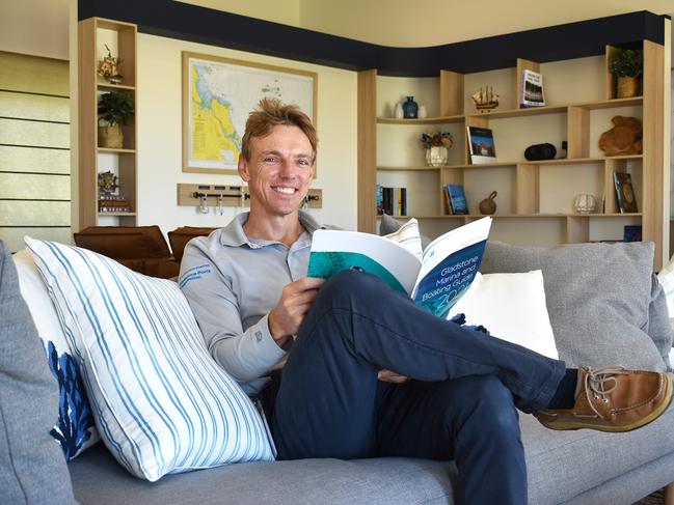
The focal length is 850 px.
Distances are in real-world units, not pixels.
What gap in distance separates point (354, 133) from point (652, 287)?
5188mm

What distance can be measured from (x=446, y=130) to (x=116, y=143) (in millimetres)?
2995

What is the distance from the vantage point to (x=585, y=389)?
1.65 m

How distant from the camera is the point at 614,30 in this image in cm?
635

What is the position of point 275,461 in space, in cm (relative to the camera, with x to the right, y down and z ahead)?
(-12, 42, 167)

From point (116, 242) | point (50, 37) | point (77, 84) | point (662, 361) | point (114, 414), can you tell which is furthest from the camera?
point (50, 37)

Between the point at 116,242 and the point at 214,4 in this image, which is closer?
the point at 116,242

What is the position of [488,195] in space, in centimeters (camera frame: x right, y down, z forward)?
(133, -50, 740)

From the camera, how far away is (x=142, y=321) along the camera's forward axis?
164 cm

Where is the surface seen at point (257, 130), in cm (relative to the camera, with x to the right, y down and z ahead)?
(-21, -32, 223)

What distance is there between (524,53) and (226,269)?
537cm

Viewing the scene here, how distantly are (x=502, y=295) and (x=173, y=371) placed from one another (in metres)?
1.14

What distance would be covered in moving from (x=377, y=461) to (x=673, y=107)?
6727mm

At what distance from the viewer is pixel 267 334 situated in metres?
1.74

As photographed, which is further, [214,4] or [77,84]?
[214,4]

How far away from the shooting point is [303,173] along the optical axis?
221 centimetres

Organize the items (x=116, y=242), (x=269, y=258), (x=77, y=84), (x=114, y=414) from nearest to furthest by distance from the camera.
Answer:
(x=114, y=414) → (x=269, y=258) → (x=116, y=242) → (x=77, y=84)

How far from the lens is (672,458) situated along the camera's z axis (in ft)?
7.74

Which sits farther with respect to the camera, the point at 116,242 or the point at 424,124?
the point at 424,124

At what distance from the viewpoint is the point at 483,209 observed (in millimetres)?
7273

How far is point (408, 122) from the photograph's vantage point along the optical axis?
7640 mm

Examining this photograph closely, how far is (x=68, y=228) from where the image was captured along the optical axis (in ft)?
28.2

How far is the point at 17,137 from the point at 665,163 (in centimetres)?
590
